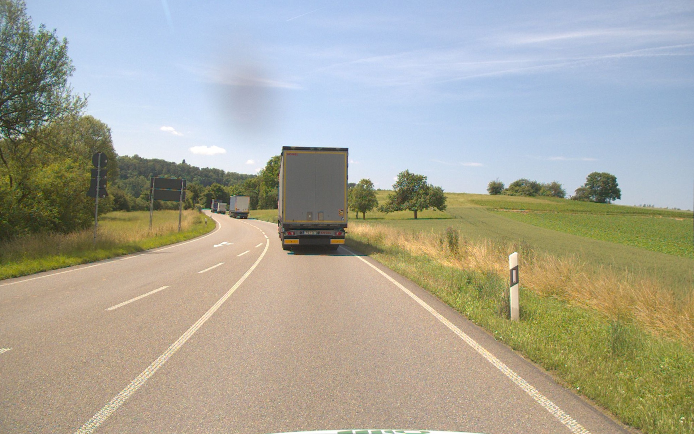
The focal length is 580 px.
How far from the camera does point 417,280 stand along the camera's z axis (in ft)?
45.2

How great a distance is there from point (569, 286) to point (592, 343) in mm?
2995

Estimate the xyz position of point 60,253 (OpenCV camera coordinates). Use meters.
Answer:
(-10.08, 1.32, 20.16)

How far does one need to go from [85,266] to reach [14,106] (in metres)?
13.7

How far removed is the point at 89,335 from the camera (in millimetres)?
7355

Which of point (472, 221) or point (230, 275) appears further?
point (472, 221)

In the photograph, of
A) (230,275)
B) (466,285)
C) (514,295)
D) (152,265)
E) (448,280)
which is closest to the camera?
(514,295)

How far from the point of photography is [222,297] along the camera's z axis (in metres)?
10.8

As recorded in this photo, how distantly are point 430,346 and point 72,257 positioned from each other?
48.0 ft

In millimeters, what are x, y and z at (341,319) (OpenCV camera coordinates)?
(-164, 1486, 8555)

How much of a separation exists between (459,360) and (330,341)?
5.40ft

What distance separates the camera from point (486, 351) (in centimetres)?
674

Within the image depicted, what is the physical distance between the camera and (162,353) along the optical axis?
256 inches

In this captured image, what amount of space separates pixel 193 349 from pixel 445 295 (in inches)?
224

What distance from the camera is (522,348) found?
681cm

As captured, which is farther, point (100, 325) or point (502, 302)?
point (502, 302)

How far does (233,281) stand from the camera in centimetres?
1334

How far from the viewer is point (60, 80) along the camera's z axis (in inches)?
982

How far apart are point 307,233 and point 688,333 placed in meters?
16.4

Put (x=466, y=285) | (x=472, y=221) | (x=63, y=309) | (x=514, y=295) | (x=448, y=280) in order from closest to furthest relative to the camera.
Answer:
1. (x=514, y=295)
2. (x=63, y=309)
3. (x=466, y=285)
4. (x=448, y=280)
5. (x=472, y=221)

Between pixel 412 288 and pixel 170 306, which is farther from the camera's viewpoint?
pixel 412 288

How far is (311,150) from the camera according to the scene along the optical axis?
2194 cm

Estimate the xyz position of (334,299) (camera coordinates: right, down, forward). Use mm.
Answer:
(-339, 1501, 10706)
